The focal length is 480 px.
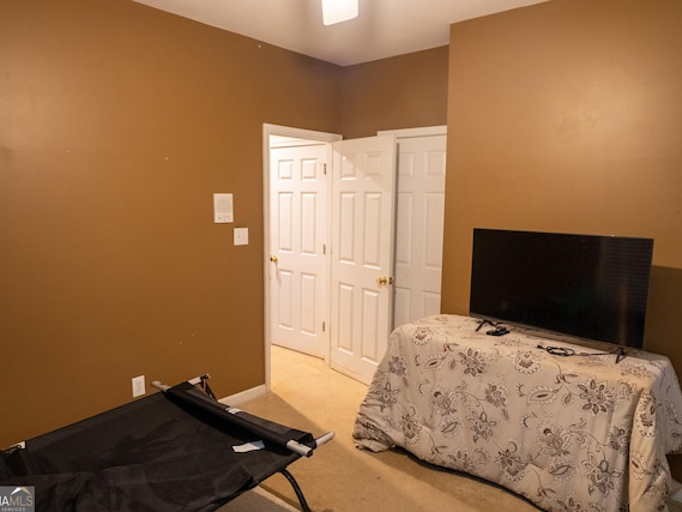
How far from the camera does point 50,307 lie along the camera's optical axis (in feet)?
8.37

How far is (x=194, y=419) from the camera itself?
2.31 meters

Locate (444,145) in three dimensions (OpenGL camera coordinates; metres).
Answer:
(0.75, 0.81, -3.49)

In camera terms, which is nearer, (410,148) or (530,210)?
(530,210)

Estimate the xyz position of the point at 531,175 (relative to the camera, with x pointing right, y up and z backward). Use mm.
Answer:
(1126, 474, -2819)

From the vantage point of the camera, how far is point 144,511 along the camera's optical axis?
1.65 metres

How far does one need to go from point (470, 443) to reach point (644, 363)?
932 mm

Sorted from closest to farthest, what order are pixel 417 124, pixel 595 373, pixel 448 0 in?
pixel 595 373
pixel 448 0
pixel 417 124

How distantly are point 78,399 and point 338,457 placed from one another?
5.00 ft

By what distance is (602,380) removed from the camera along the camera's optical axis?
2.12m

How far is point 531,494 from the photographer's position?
234cm

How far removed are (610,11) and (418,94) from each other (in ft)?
4.55

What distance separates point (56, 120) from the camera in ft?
8.22

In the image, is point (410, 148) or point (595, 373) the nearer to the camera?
point (595, 373)

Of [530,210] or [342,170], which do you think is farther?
[342,170]

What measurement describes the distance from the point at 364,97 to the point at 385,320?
6.04ft

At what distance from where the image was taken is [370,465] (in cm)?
275

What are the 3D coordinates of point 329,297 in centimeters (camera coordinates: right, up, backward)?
(-11, -37, -423)

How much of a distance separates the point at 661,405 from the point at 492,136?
67.3 inches

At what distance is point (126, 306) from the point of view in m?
2.86

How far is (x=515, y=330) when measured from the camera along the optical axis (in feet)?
9.07

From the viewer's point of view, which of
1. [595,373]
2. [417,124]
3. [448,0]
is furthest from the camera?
[417,124]

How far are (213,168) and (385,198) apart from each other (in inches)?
50.2
